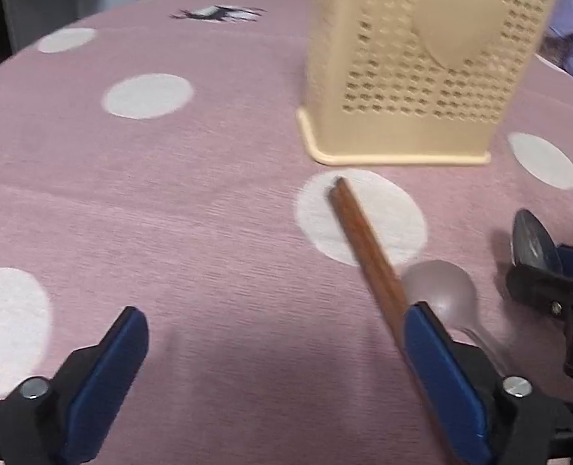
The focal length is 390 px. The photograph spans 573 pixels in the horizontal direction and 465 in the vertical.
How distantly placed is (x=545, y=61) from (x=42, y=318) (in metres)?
0.646

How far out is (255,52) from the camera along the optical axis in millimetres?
333

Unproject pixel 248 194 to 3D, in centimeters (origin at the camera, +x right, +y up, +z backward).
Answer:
(-2.0, 2.1, -20.9)

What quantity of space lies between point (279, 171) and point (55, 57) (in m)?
0.289

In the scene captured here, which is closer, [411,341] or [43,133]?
[411,341]

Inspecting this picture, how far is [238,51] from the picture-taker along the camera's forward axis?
1.091ft

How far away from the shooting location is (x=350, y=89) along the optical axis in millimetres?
195

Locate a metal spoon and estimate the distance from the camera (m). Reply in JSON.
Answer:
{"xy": [533, 239], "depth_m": 0.166}

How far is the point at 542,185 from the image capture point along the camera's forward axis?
0.240 meters

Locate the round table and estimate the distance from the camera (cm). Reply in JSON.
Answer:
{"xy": [149, 191], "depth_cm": 20.4}

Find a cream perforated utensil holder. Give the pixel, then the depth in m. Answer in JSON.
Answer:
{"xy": [428, 45], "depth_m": 0.174}

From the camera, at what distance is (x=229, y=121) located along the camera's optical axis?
0.831 ft

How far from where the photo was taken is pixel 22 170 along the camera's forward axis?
20.6 cm

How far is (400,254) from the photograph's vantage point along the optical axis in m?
0.190

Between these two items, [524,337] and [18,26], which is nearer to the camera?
[524,337]

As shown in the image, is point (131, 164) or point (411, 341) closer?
point (411, 341)

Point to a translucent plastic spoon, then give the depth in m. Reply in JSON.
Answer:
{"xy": [444, 286], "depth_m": 0.178}

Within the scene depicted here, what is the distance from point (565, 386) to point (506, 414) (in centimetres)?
12.3

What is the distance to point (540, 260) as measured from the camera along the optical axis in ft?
0.531

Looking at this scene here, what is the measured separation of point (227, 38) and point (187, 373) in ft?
1.072

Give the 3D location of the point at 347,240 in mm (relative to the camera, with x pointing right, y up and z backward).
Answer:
(31, -4, -193)
